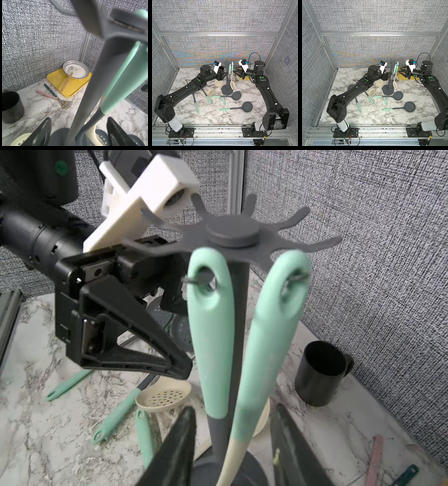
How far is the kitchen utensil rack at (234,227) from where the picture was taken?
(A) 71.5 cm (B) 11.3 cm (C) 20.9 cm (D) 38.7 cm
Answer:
B
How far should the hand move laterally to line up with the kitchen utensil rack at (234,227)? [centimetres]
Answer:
left 0.1 cm
